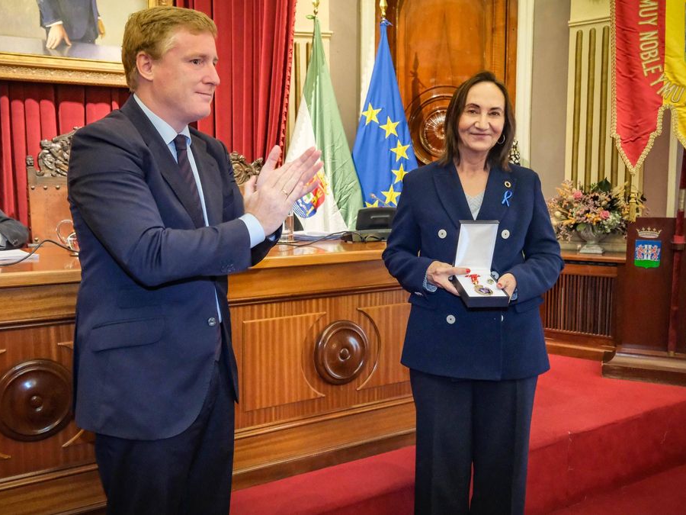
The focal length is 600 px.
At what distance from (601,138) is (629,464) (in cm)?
243

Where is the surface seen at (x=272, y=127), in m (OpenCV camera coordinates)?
(-0.50, -0.92, 4.26)

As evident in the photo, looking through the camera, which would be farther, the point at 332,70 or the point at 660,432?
the point at 332,70

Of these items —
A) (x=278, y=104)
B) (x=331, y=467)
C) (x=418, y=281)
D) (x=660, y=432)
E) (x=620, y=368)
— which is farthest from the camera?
(x=278, y=104)

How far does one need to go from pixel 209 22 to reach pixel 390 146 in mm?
3244

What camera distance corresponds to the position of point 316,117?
14.1ft

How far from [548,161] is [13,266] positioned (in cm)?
378

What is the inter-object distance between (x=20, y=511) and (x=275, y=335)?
90 cm

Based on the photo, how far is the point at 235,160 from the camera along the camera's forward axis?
3.25 meters

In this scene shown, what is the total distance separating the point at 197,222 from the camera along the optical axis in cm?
123

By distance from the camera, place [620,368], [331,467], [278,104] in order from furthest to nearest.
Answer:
[278,104], [620,368], [331,467]

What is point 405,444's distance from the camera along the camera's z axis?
7.91 feet

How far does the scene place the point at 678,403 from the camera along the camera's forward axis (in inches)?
110

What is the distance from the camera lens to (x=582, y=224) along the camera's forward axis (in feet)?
12.7

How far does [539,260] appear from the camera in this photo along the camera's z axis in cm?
164

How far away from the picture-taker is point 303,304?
7.07 ft

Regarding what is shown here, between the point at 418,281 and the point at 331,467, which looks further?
the point at 331,467

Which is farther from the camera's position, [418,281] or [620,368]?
[620,368]

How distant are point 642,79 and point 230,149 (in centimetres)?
257

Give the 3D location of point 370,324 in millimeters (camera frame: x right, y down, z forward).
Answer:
(103, 258, 2323)

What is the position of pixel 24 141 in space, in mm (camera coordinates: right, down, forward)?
(-1890, -688, 3544)

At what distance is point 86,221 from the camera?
1124mm

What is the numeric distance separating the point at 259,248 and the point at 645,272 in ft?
9.06
